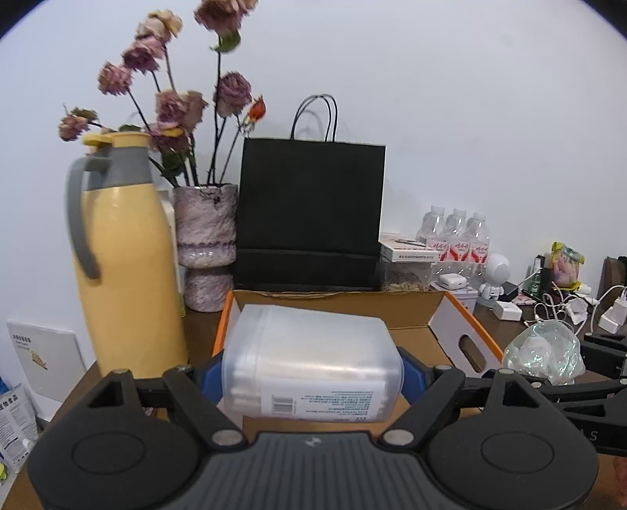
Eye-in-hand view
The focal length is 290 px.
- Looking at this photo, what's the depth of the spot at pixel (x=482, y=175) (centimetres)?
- The depth of the spot at pixel (x=482, y=175) is 59 cm.
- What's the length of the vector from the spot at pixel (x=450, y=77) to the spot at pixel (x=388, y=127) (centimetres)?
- Between the spot at pixel (x=450, y=77) and the spot at pixel (x=388, y=127), the distance is 23 cm.
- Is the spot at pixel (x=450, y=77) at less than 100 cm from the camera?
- Yes
